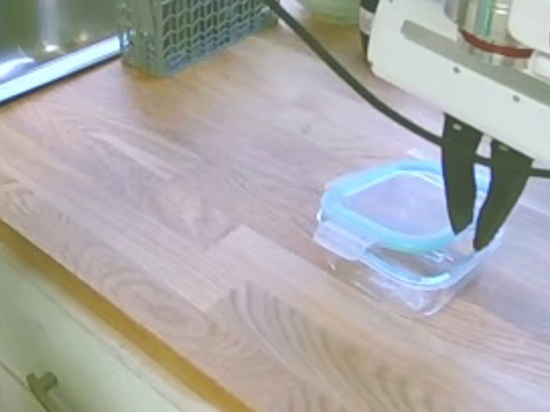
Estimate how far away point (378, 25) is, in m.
0.547
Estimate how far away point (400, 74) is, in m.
0.545
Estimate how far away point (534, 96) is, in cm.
46.3
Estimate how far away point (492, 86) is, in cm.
48.5
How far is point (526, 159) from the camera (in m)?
0.504
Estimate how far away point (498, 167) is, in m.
0.511
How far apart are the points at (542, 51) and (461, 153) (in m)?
0.116
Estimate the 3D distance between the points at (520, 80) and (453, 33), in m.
0.053
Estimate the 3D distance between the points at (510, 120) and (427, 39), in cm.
7.6
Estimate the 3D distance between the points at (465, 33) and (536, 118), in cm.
6.5
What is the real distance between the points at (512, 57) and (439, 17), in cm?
6.1
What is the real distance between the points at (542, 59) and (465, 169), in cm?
12.1
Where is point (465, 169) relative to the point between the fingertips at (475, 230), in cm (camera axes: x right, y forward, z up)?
-1.5, -2.6, 4.6
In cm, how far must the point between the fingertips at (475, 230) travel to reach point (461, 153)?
6.6
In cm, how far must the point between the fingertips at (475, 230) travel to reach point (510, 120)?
11.2
